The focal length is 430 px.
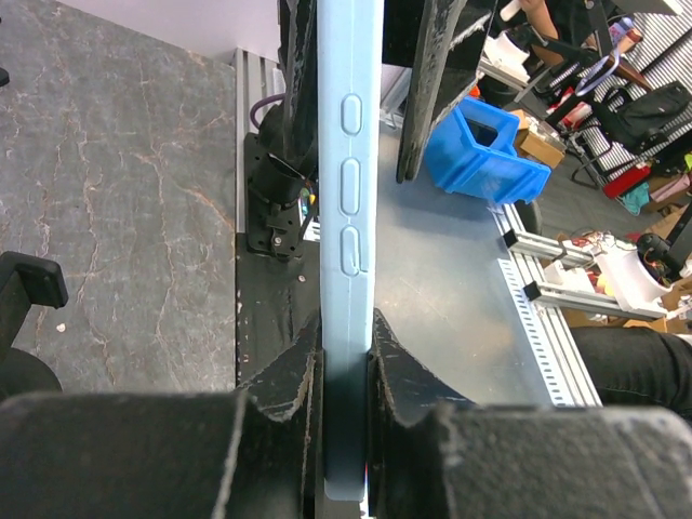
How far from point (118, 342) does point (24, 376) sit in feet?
0.238

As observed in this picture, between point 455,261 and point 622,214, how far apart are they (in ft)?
11.970

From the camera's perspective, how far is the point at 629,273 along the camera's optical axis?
32.97 inches

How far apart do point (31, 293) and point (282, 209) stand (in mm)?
354

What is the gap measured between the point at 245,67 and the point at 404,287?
1.446 ft

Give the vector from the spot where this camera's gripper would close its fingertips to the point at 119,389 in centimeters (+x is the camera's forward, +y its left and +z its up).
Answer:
(20.5, 19.5, -9.0)

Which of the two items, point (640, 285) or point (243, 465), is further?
point (640, 285)

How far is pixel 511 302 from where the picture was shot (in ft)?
2.316

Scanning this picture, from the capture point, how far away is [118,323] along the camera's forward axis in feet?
1.254

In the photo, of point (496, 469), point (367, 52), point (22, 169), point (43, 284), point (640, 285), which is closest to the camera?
point (496, 469)

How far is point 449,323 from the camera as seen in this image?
600 mm

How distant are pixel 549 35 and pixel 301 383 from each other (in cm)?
152.6

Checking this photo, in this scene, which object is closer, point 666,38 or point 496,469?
point 496,469

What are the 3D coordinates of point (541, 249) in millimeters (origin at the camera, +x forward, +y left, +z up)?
(807, -361, 22)

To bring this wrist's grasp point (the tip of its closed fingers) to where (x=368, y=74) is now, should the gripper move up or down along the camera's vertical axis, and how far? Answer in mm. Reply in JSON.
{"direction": "up", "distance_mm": 53}

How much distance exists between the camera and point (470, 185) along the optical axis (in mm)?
779

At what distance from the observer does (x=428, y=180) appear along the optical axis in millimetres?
780

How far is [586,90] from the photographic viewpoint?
3003mm

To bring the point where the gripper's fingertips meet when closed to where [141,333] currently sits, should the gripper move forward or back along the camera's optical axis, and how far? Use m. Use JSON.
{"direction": "forward", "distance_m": 0.238}

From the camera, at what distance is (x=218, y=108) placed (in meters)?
0.603

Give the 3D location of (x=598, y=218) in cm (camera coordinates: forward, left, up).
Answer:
(328.4, -192.3, 32.8)

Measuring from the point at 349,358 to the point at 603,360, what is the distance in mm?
887

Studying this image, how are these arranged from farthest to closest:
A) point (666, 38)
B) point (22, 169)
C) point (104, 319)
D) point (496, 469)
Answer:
point (666, 38) → point (22, 169) → point (104, 319) → point (496, 469)

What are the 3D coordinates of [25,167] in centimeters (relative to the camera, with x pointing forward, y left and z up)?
(41.6, 32.4, 9.3)

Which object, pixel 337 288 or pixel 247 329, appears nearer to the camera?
pixel 337 288

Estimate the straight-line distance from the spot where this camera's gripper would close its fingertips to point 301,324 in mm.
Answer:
335

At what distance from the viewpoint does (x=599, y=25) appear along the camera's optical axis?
1225mm
